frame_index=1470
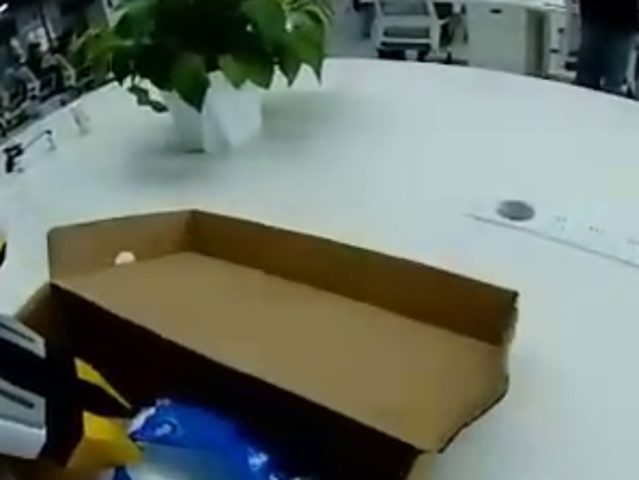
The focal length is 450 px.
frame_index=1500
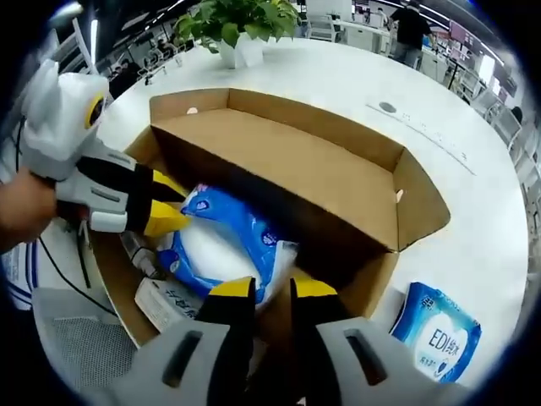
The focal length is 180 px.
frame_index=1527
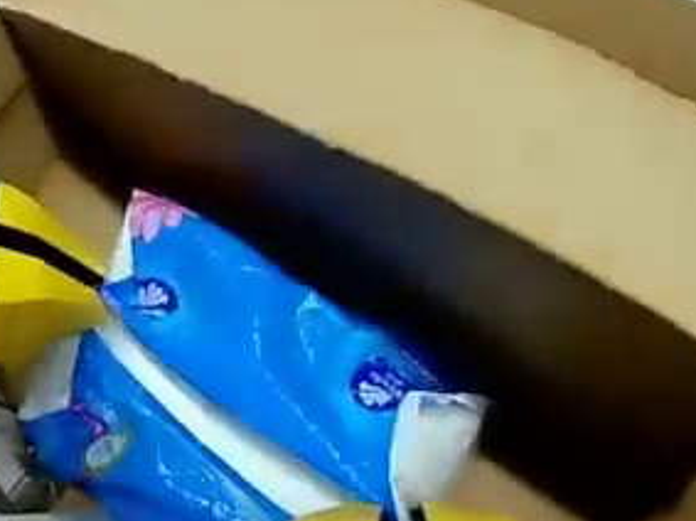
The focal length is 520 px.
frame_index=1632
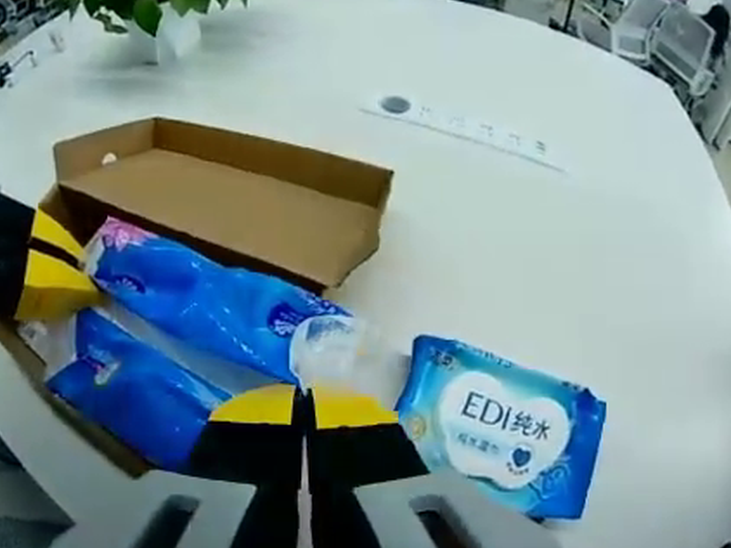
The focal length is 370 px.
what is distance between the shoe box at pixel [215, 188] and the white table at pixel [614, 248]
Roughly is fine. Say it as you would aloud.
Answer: forty-four centimetres
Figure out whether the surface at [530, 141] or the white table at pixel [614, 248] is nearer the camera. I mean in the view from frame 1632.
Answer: the white table at pixel [614, 248]
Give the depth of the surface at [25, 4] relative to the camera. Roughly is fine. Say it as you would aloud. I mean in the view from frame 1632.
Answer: two hundred thirty-four centimetres
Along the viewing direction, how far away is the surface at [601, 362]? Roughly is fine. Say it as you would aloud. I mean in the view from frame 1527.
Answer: nine centimetres
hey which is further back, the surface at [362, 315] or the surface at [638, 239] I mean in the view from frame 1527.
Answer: the surface at [362, 315]
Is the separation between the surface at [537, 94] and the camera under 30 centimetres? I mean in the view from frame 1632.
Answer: no
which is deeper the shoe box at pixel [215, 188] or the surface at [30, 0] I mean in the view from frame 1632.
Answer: the surface at [30, 0]
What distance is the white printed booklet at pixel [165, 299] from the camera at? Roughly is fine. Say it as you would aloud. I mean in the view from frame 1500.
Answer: eleven centimetres
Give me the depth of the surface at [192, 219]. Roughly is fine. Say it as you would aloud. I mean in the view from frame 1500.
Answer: fifteen centimetres
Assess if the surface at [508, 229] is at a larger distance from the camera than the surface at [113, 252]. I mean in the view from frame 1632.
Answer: yes
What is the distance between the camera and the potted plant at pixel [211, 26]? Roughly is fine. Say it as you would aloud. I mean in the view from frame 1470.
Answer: fifty-five centimetres
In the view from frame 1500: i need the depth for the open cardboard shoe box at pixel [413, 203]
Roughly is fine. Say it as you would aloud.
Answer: ten centimetres
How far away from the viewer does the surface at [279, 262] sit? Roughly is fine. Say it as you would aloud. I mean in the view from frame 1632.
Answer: twenty-three centimetres
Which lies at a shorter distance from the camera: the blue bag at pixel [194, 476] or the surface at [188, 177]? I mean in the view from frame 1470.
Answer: the blue bag at pixel [194, 476]
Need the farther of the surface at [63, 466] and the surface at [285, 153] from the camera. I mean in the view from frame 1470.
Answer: the surface at [285, 153]
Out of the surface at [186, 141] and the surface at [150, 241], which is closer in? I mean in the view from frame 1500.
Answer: the surface at [186, 141]
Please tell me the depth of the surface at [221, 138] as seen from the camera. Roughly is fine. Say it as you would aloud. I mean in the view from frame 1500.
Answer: sixteen centimetres
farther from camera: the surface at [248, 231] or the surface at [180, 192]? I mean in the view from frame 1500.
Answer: the surface at [180, 192]
